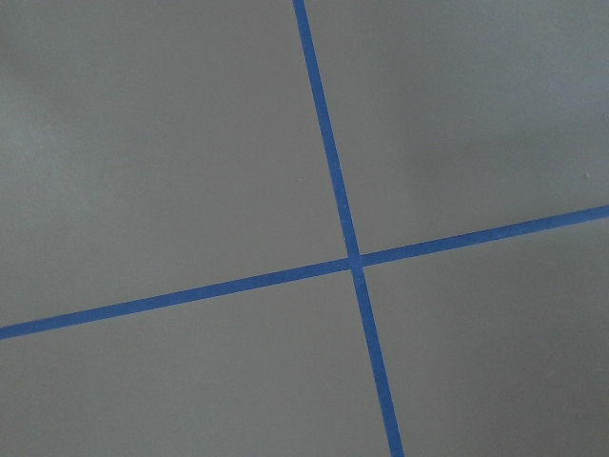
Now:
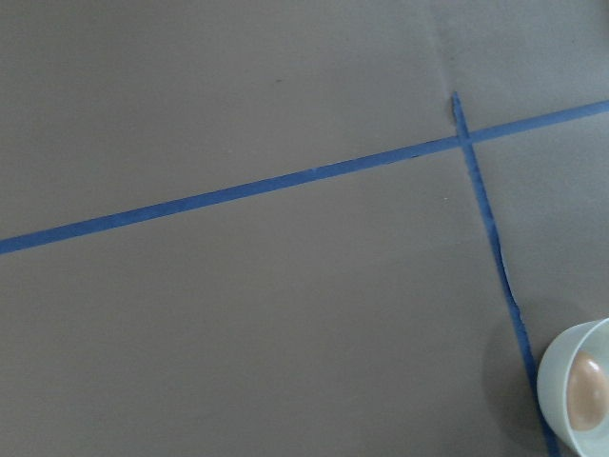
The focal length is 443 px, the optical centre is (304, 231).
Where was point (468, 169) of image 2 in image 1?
out of view
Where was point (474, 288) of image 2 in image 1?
out of view
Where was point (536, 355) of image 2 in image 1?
out of view
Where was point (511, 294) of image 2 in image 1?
out of view
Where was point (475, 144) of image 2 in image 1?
out of view
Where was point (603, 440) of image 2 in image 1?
out of view
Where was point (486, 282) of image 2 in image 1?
out of view
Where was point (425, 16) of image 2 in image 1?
out of view
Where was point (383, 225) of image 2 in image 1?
out of view
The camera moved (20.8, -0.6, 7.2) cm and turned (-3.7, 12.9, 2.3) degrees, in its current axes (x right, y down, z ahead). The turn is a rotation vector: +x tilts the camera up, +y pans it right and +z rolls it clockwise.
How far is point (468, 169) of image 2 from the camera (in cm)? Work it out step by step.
Same point in image 1: out of view, so can't triangulate
Estimated depth ≈ 37.4 cm
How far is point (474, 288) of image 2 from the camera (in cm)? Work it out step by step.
Same point in image 1: out of view, so can't triangulate
Estimated depth ≈ 36.2 cm
